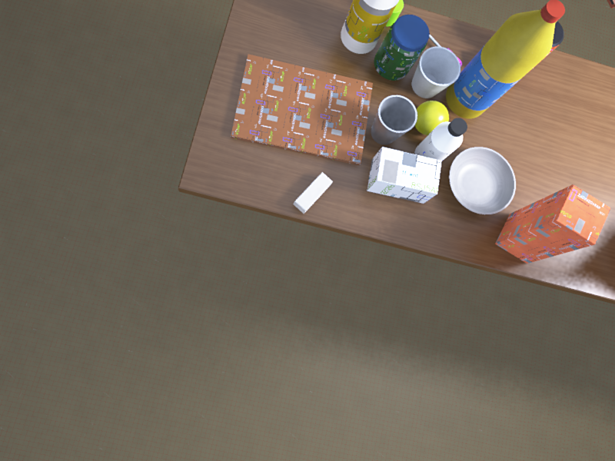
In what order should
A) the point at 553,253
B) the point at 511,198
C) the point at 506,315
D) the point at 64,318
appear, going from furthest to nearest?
the point at 506,315 > the point at 64,318 > the point at 511,198 > the point at 553,253

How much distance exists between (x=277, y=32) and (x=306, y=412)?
126.7cm

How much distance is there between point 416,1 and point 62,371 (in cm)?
191.8

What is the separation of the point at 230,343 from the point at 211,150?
1.00 meters

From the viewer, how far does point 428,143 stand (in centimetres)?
102.1

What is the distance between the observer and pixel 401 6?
1101 mm

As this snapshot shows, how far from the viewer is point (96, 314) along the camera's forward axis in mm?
1830

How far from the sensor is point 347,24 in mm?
1066

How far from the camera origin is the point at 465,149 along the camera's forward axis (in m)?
1.11

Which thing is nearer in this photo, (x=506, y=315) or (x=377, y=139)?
(x=377, y=139)

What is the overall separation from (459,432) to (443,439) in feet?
0.21

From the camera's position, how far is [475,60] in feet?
3.29

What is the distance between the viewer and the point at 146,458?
1.76 m

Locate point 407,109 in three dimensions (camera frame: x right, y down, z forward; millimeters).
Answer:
(186, -224, 1029)

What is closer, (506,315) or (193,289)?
(193,289)

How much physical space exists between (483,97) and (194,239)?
118.3cm

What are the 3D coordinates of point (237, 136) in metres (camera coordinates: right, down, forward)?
(-0.129, -0.175, 1.031)

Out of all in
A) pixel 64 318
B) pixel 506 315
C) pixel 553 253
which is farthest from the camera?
pixel 506 315

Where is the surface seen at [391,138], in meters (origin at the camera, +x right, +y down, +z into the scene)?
(0.157, -0.172, 1.039)

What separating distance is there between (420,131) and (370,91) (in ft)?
0.41

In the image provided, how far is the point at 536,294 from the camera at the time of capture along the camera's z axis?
209.0cm

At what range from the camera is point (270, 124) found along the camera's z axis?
104.5 cm

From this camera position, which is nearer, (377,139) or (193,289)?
(377,139)
